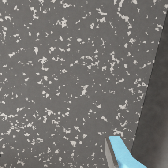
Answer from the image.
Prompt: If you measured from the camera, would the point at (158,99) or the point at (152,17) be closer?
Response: point at (152,17)

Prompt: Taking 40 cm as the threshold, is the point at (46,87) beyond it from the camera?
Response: no

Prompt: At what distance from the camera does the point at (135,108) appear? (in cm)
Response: 31.8

